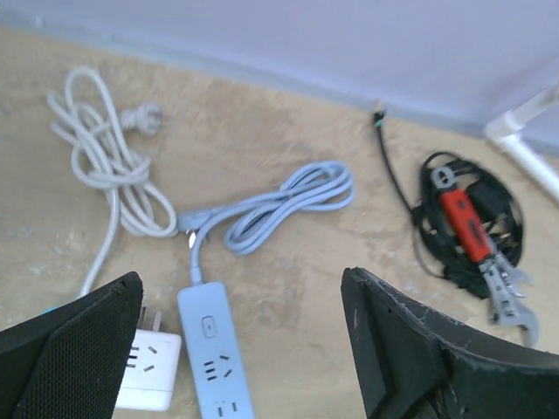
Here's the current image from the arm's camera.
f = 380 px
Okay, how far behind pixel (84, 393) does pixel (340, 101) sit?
16.8 inches.
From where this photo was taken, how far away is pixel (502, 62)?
19.0 inches.
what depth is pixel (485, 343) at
3.0 inches.
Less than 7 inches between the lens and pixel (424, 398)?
Yes.
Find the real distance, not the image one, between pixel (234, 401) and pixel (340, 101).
15.4 inches.
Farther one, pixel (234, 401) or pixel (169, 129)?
Pixel (169, 129).
